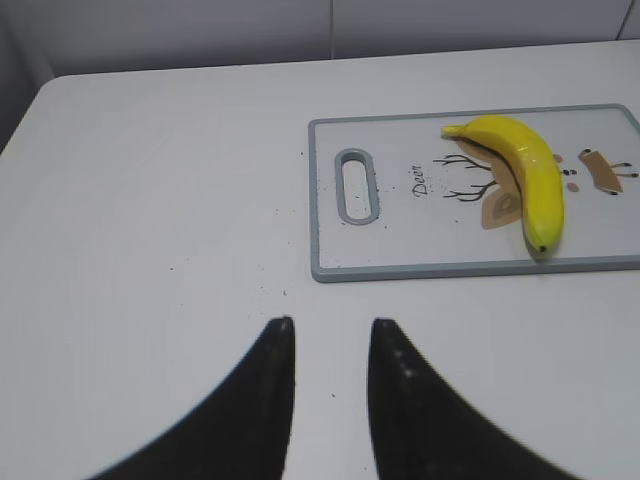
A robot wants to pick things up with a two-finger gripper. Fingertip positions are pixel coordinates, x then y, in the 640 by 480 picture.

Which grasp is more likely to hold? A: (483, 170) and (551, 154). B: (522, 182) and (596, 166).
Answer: A

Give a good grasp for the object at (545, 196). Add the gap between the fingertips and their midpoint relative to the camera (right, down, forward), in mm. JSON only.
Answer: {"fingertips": [[489, 188], [566, 172]], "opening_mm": 83, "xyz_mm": [204, -42, 486]}

